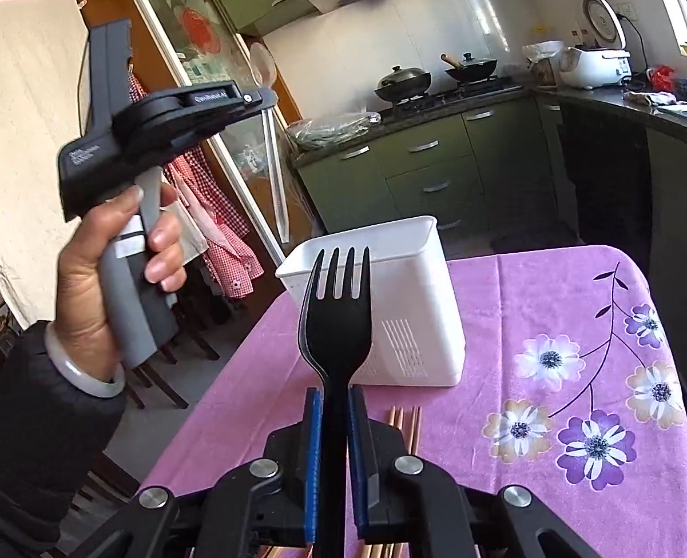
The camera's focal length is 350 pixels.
farther of the spot at (445, 104) and the spot at (467, 409): The spot at (445, 104).
camera-nearest of the spot at (192, 214) and the spot at (406, 527): The spot at (406, 527).
the spot at (479, 38) camera distance: 1.65 m.
the spot at (246, 180) depth value: 1.31 m.
